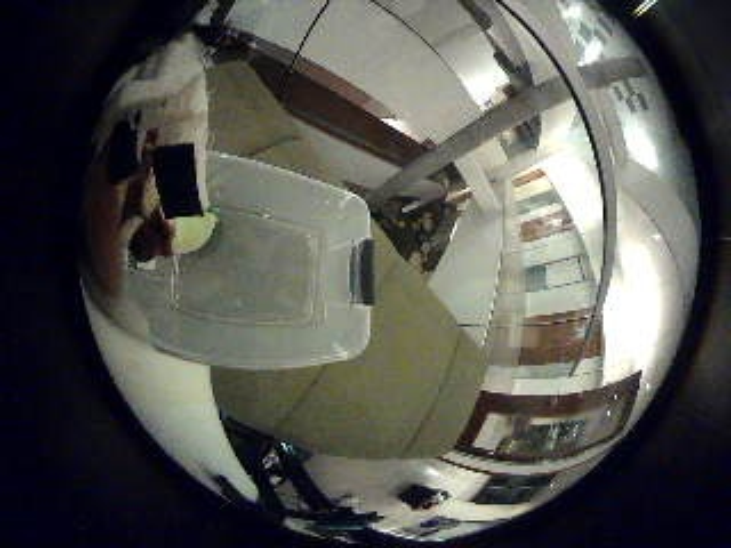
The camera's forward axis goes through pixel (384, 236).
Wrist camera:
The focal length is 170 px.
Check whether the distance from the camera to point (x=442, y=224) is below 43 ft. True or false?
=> true
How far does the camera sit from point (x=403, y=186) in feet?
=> approximately 17.8 ft
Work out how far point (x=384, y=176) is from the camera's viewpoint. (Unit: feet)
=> approximately 17.6 ft
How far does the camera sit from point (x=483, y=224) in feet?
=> approximately 13.9 ft
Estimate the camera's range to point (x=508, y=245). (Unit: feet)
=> approximately 10.8 ft
